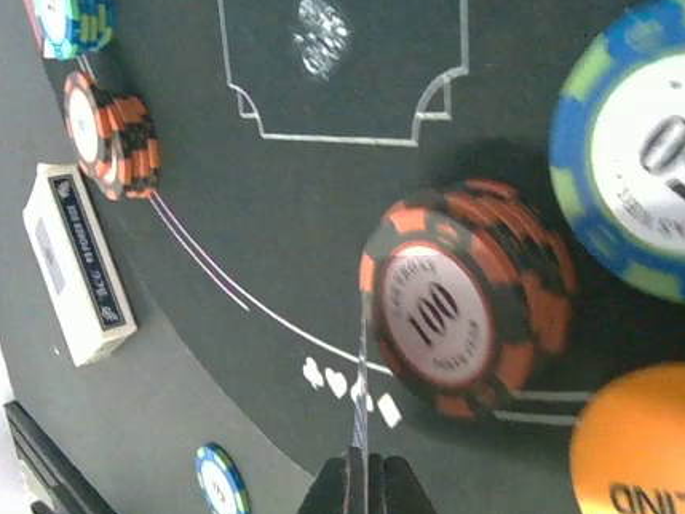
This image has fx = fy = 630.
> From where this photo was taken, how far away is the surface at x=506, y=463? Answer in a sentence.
The surface at x=506, y=463 sits 0.132 metres from the camera.
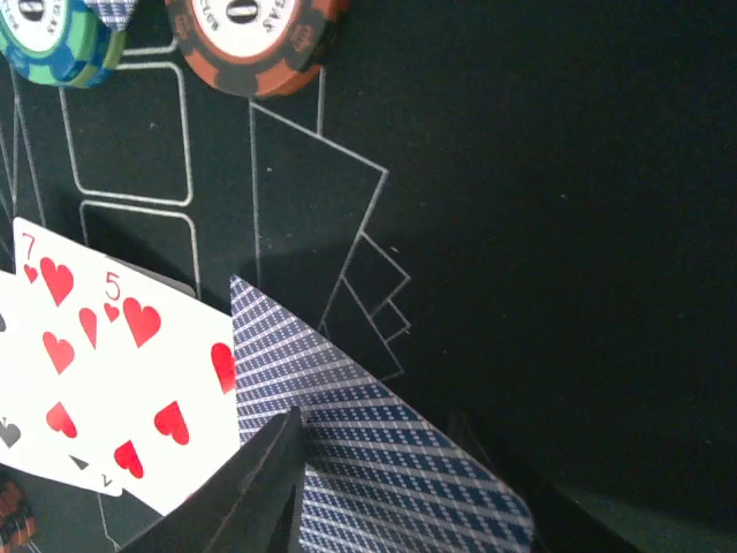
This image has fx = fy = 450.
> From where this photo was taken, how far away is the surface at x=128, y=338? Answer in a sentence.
The surface at x=128, y=338 sits 0.129 metres from the camera.
